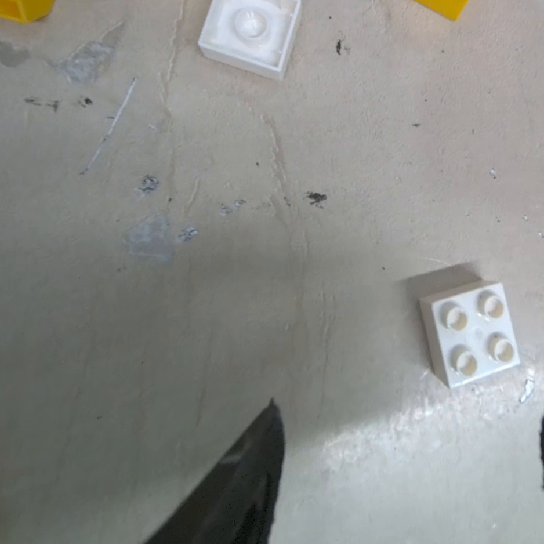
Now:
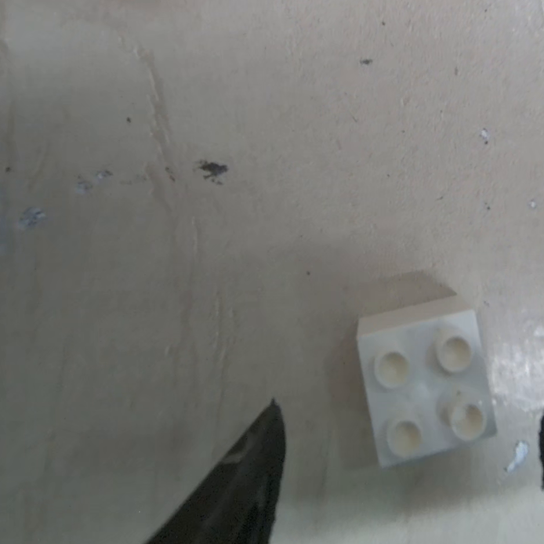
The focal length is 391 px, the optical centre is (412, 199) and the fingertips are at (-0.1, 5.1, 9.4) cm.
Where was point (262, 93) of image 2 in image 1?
[348, 146]
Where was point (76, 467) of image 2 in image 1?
[220, 420]
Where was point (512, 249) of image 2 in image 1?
[515, 247]
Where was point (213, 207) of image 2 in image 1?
[317, 223]
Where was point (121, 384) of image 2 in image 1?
[253, 355]
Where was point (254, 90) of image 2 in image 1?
[343, 144]
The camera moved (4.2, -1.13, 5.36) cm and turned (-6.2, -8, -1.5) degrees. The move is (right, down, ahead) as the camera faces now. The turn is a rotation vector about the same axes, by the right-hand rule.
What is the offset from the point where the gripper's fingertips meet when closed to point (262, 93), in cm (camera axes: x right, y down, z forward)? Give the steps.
In image 1: (348, 146)
Lens distortion: small
With the camera's turn undone = (348, 146) rotated by (6.2, 8, 1.5) degrees = (404, 102)
Disparity in x = 404 - 262 = 142 px
Pixels from centre = 404 - 412 = -8 px
Depth = (focal length * move right - pixels from centre * move ahead) / disparity = (391 * 4.2 - (-8) * 5.36) / 142 = (1642.2 - (-42.88)) / 142 = 1685.08 / 142 = 11.9 cm
Right of the camera: about -4.5 cm
Down from the camera: about -3.0 cm
Offset = (right, down, depth) - fingertips = (-4.5, -3.0, 11.9) - (-0.1, 5.1, 9.4) = (-4.4, -8.1, 2.5) cm
Between the fingers? no
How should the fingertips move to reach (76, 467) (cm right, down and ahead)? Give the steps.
In image 1: (220, 420)
Lens distortion: small
With the camera's turn undone = (220, 420) rotated by (6.2, 8, 1.5) degrees = (287, 353)
Disparity in x = 287 - 76 = 211 px
Pixels from centre = 287 - 412 = -125 px
Depth = (focal length * move right - pixels from centre * move ahead) / disparity = (391 * 4.2 - (-125) * 5.36) / 211 = (1642.2 - (-670)) / 211 = 2312.2 / 211 = 11.0 cm
Right of the camera: about -9.5 cm
Down from the camera: about 7.1 cm
Offset = (right, down, depth) - fingertips = (-9.5, 7.1, 11.0) - (-0.1, 5.1, 9.4) = (-9.4, 2.0, 1.6) cm
Between the fingers? no
